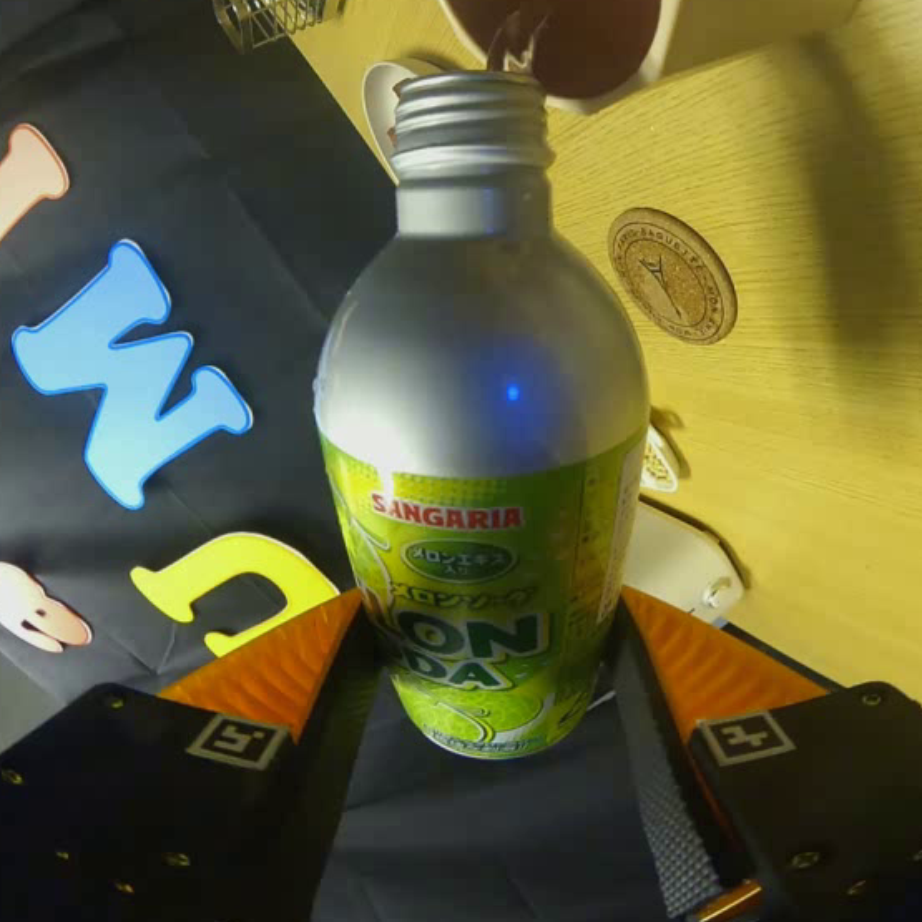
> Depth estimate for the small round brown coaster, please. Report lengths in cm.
31.7 centimeters
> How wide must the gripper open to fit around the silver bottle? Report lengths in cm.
5.8 centimeters
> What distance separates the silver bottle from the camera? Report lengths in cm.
8.0 centimeters
